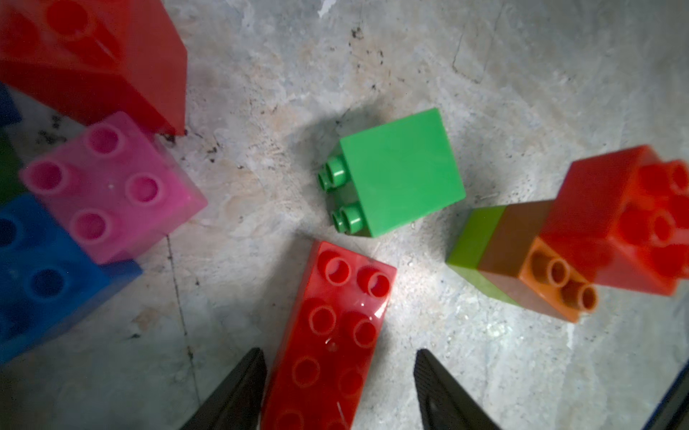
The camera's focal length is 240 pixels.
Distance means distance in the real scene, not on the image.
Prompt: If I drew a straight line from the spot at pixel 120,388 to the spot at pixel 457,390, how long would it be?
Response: About 115mm

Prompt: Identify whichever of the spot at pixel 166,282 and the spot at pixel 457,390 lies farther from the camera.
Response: The spot at pixel 166,282

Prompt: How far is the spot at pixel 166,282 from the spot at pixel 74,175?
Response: About 43mm

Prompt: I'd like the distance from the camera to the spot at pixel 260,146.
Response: About 100mm

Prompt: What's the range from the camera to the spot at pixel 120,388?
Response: About 87mm

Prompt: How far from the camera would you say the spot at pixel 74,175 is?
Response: About 66mm

